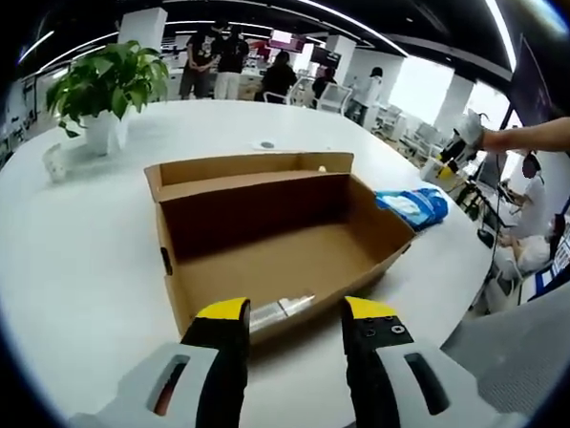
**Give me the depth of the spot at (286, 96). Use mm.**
It's roughly 2391 millimetres from the lens.

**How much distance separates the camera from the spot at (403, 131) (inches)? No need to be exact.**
143 inches from the camera.

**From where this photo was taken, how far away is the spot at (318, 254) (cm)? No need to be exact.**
Roughly 29 centimetres from the viewpoint.

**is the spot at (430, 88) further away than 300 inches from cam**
No.

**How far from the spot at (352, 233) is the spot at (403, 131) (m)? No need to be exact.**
Estimated: 4.53 metres.

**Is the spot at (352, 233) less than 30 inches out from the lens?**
Yes.

